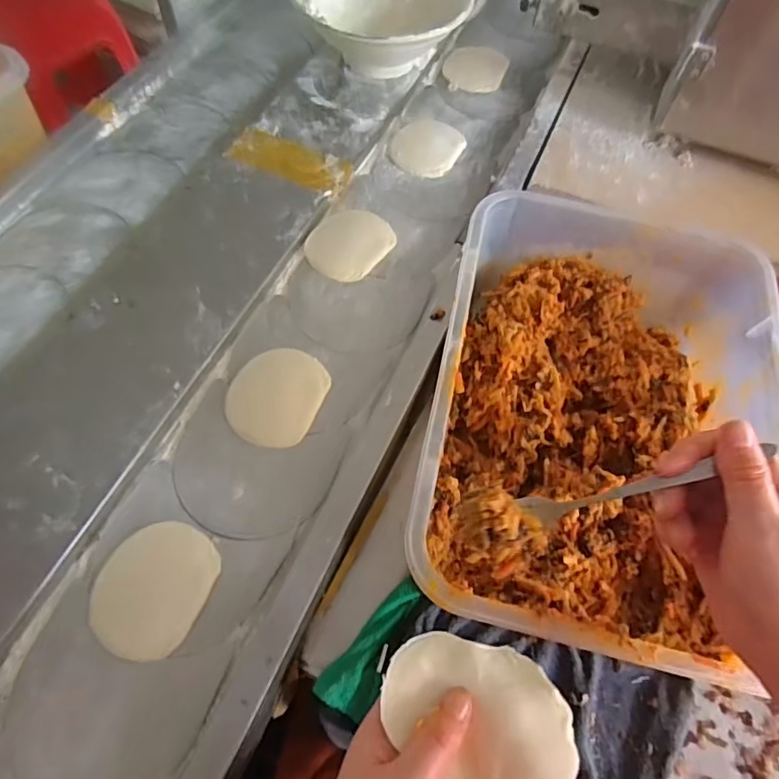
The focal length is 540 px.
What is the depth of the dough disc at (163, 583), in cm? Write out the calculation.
Opposite edges: (187, 524), (114, 655)
Real span ~ 11.6 cm
Span in pixels = sqrt((187 - 114)**2 + (655 - 524)**2) = 150 px
Depth = focal length * real span / span in pixels = 540 * 11.6 / 150 = 41.8 cm
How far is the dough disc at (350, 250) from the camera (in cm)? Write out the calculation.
Opposite edges: (319, 273), (377, 215)
Real span ~ 8.9 cm
Span in pixels = sqrt((377 - 319)**2 + (273 - 215)**2) = 82 px
Depth = focal length * real span / span in pixels = 540 * 8.9 / 82 = 58.6 cm
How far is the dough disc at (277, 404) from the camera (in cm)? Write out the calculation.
Opposite edges: (227, 389), (330, 389)
Real span ~ 9.5 cm
Span in pixels = 330 - 227 = 103 px
Depth = focal length * real span / span in pixels = 540 * 9.5 / 103 = 49.8 cm
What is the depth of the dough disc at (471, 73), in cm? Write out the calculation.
Opposite edges: (441, 67), (508, 67)
Real span ~ 9.3 cm
Span in pixels = 508 - 441 = 67 px
Depth = focal length * real span / span in pixels = 540 * 9.3 / 67 = 75.0 cm
